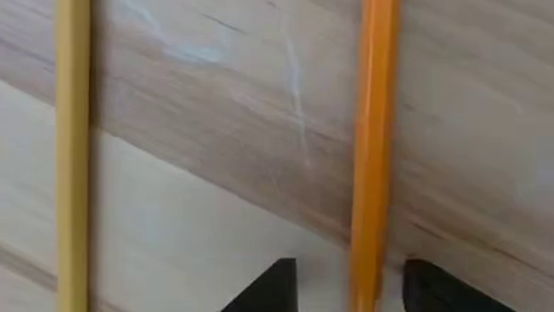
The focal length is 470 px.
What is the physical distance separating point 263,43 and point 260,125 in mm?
17

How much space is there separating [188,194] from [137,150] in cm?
1.5

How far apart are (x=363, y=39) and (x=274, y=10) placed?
0.063 feet

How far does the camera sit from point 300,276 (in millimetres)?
103

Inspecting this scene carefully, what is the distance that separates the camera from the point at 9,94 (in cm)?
11.2

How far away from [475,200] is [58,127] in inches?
3.65

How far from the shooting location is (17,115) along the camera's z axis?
0.113m

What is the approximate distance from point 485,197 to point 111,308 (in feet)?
0.298

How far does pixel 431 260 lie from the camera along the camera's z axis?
0.315 feet

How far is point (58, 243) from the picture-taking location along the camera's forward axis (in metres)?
0.113

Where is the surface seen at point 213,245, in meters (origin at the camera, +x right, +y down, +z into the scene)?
(-0.014, 0.020, 0.106)

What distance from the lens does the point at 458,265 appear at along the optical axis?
0.095 meters

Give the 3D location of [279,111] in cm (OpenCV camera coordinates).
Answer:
(0.1, -0.9, 9.9)

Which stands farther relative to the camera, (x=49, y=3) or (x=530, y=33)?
(x=49, y=3)

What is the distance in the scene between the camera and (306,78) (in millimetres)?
97

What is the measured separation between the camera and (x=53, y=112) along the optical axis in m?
0.111

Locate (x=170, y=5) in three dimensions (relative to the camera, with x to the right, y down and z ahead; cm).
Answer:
(-2.2, -3.1, 10.2)

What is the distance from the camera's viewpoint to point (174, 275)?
10.9cm

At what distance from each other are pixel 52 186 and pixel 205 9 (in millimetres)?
55

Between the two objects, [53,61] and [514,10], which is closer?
[514,10]
